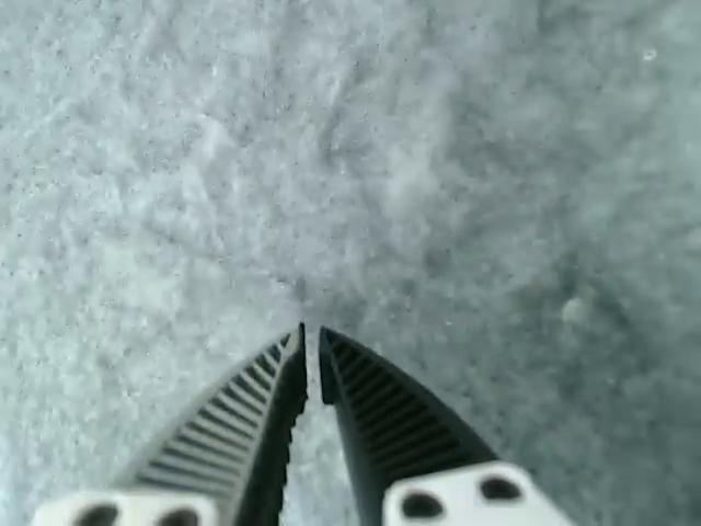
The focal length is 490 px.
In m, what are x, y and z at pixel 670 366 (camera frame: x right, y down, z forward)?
(0.078, 0.024, 0.120)

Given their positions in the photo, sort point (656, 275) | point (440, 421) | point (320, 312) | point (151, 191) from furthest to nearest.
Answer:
point (151, 191), point (320, 312), point (656, 275), point (440, 421)

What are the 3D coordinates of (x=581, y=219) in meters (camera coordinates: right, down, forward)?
(0.061, -0.012, 0.129)

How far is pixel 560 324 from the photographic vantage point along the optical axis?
12.9 cm

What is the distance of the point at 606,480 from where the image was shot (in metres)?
0.12

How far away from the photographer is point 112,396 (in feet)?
0.57

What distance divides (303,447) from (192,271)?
0.225 ft

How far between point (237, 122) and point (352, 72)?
0.139ft

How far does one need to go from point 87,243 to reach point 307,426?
10.8cm

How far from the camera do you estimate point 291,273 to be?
0.15m

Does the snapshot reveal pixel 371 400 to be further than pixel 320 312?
No

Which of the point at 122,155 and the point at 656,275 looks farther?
the point at 122,155

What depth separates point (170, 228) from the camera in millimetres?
172

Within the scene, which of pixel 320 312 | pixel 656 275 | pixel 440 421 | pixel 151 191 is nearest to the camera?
pixel 440 421

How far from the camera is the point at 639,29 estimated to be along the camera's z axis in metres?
0.13

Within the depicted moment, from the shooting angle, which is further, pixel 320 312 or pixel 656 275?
pixel 320 312

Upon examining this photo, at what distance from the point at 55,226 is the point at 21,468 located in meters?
0.09

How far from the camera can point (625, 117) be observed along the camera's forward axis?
0.421 feet

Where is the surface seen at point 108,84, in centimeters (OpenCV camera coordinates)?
(-9.2, -7.0, 18.9)

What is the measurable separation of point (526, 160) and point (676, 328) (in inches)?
2.20

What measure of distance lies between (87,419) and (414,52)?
0.17 m

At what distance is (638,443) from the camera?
0.396 ft

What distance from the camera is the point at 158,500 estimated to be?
71mm
